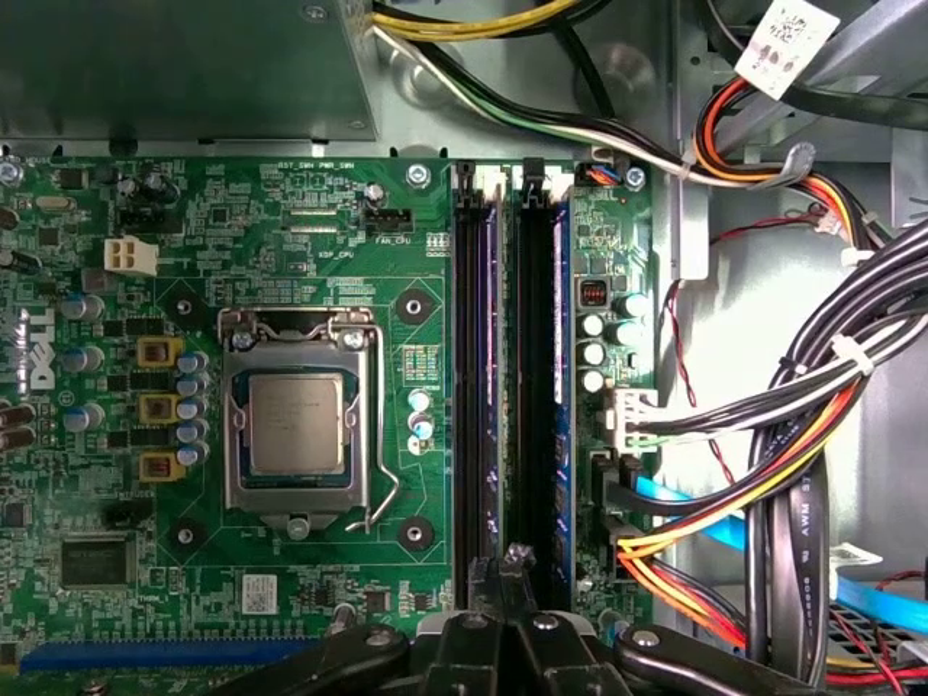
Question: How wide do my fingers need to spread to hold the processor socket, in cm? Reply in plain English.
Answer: I'd put it at 2.9cm.

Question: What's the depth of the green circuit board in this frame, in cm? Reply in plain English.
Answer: The depth is 18.9cm.

